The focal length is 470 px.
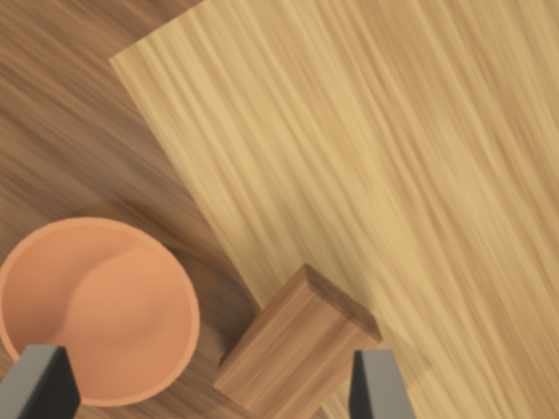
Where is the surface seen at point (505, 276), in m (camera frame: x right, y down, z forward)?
(0.095, 0.028, 0.198)

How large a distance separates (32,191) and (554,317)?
22.4 centimetres

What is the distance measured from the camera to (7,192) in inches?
7.60

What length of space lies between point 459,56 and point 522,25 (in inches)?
0.98

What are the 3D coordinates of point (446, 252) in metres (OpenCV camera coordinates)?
(0.069, 0.018, 0.196)

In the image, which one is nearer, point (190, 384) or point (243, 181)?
point (243, 181)

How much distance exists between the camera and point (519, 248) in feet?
0.640

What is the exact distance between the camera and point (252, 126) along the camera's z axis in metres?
0.185

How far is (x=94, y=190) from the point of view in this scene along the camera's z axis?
0.631ft

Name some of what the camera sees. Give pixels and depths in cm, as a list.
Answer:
- block [297, 350]: 18.2 cm
- bowl [100, 307]: 20.0 cm

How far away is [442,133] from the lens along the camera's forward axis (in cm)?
18.5

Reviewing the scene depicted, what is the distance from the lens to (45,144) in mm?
188

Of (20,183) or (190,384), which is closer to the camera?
(20,183)

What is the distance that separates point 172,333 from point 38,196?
7.8 cm

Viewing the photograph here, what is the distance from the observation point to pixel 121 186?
0.629ft

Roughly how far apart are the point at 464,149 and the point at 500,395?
113mm

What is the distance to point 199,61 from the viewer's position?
180 mm
